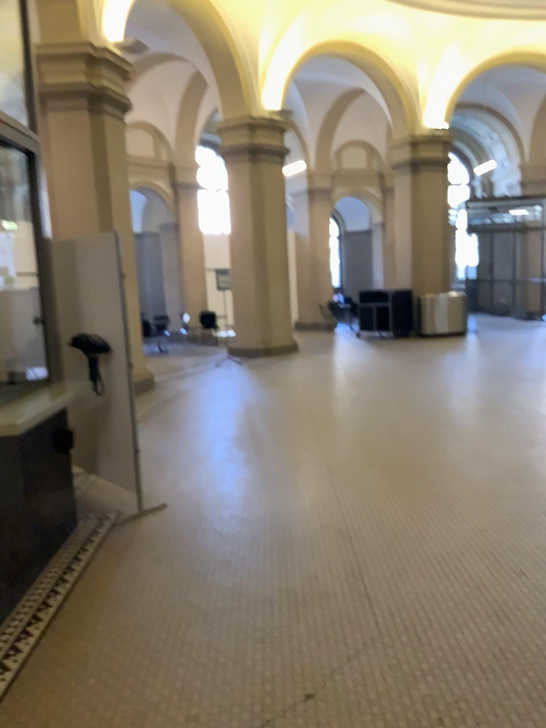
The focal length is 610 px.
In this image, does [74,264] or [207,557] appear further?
[74,264]

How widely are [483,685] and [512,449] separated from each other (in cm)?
297

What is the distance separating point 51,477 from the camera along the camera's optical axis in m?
3.69

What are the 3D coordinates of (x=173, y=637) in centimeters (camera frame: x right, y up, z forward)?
(-43, -124, 269)

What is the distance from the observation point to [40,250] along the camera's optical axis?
438 cm

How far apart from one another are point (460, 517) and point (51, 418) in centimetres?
259

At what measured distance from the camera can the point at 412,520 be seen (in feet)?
12.4

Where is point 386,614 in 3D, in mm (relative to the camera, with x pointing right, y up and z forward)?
(522, -1172, 2777)

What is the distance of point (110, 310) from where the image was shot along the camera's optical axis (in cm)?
412

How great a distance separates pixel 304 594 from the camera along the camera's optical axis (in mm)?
2979

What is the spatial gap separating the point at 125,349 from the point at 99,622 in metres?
1.93

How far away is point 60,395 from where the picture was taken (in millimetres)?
3758

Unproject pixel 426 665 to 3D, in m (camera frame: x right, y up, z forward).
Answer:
(0.61, -1.22, 2.42)

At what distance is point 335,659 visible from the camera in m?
2.48

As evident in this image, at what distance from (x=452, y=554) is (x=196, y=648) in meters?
1.49

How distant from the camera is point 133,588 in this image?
3121mm

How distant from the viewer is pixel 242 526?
3832 millimetres

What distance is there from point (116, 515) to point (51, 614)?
120cm

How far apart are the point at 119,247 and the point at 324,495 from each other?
2205 millimetres
